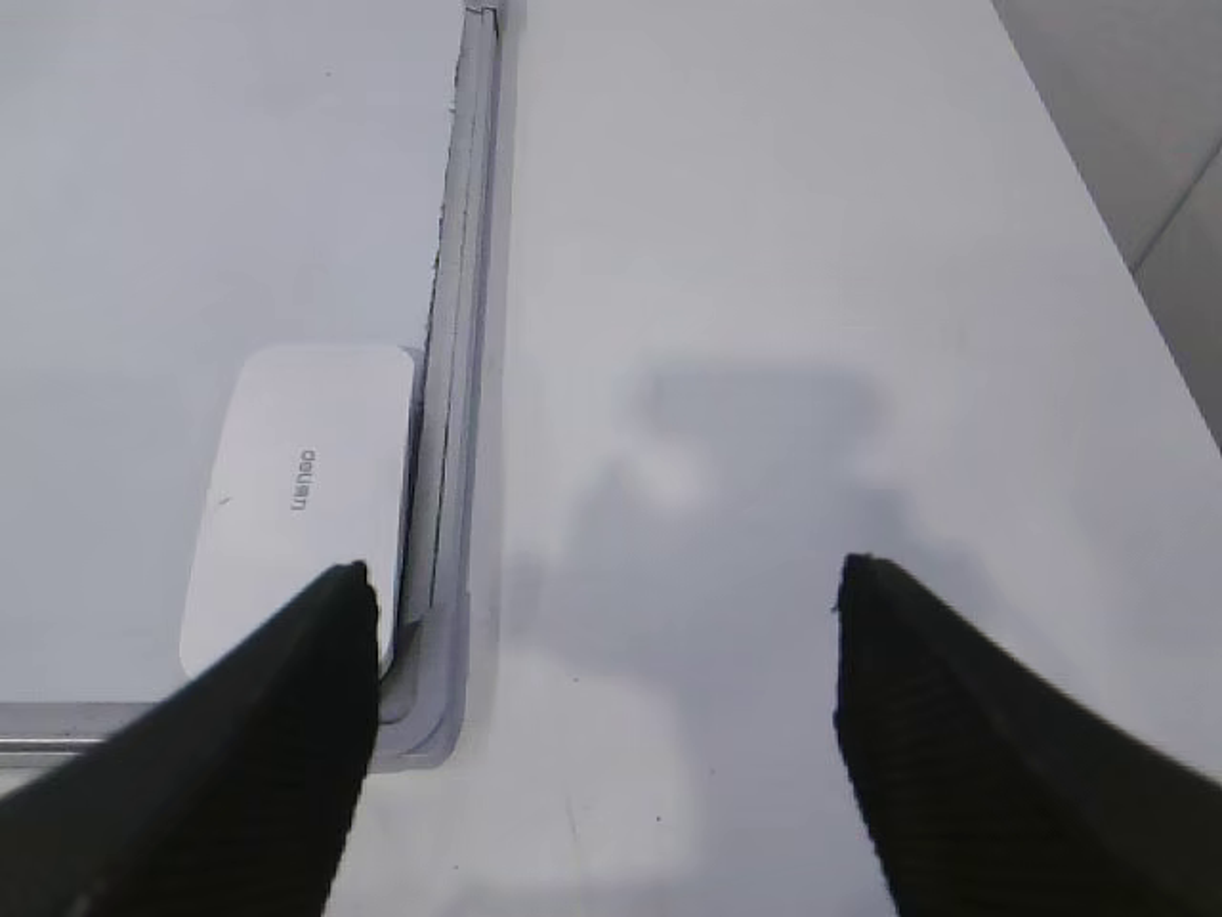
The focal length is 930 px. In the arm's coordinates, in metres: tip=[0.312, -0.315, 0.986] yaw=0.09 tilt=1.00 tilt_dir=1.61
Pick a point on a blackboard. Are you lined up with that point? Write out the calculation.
Blackboard: at (449, 363)
Spot straight below the gripper: (551, 861)
Gap right in the image ≈ -0.045 m
Gap up in the image ≈ 0.183 m
Image right, in the arm's axes = (cos(yaw), sin(yaw)) = (cos(0.09), sin(0.09)) = (0.996, 0.090)
Image up, in the arm's axes = (-sin(yaw), cos(yaw)) = (-0.090, 0.996)
Move = gap right × image right + gap up × image up = -0.045 × (0.996, 0.090) + 0.183 × (-0.090, 0.996) = (-0.061, 0.178) m
Target = tip + move = (0.312, -0.315) + (-0.061, 0.178) = (0.251, -0.137) m
Distance to move = √((-0.061)² + 0.178²) = 0.188 m
Lined up (within 0.02 m)? 0.188 ≥ 0.02, so no
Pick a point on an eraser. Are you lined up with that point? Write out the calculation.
Eraser: at (298, 507)
Spot straight below the gripper: (551, 861)
Gap right in the image ≈ -0.086 m
Gap up in the image ≈ 0.102 m
Image right, in the arm's axes = (cos(yaw), sin(yaw)) = (cos(0.09), sin(0.09)) = (0.996, 0.090)
Image up, in the arm's axes = (-sin(yaw), cos(yaw)) = (-0.090, 0.996)
Move = gap right × image right + gap up × image up = -0.086 × (0.996, 0.090) + 0.102 × (-0.090, 0.996) = (-0.095, 0.094) m
Target = tip + move = (0.312, -0.315) + (-0.095, 0.094) = (0.217, -0.221) m
Distance to move = √((-0.095)² + 0.094²) = 0.134 m
Lined up (within 0.02 m)? 0.134 ≥ 0.02, so no
